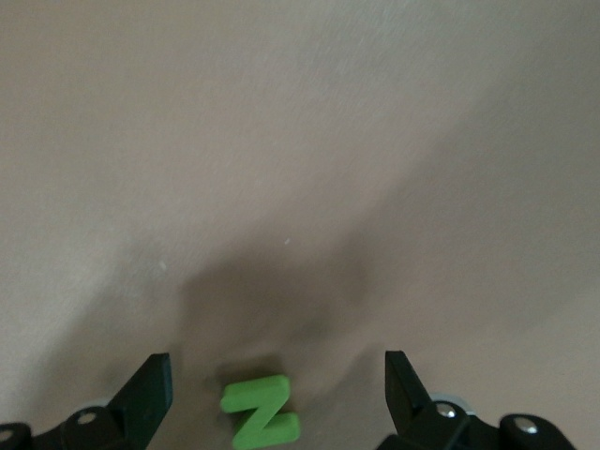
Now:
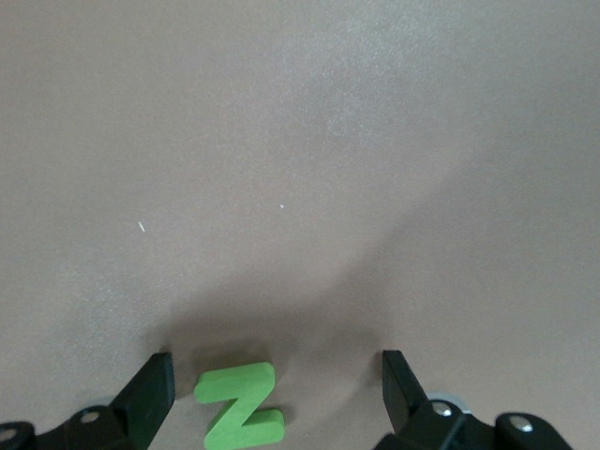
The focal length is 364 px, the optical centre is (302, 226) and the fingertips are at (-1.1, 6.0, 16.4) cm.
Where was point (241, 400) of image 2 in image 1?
[261, 409]
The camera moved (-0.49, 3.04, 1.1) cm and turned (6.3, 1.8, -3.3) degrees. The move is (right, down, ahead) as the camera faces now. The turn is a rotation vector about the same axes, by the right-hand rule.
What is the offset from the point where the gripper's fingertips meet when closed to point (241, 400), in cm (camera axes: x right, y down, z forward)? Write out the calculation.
In image 1: (261, 409)
Lens distortion: small
Corrected for the turn = (261, 409) rotated by (-6.3, -1.8, 3.3) degrees = (234, 460)
Shift in y = 460 - 400 = 60 px
Pixels from centre = 460 - 226 = 234 px
Depth = (focal length * move down - pixels from centre * move ahead) / shift = (364 * 3.04 - 234 * 1.1) / 60 = (1106.56 - 257.4) / 60 = 849.16 / 60 = 14.2 cm
Right of the camera = (x - centre x) * depth / focal length = (241 - 302) * 14.2 / 364 = -2.4 cm
Down from the camera = (y - centre y) * depth / focal length = (400 - 226) * 14.2 / 364 = 6.8 cm
From the fingertips = (right, down, depth) - fingertips = (-2.4, 6.8, 14.2) - (-1.1, 6.0, 16.4) = (-1.3, 0.8, -2.2) cm
Between the fingers? yes
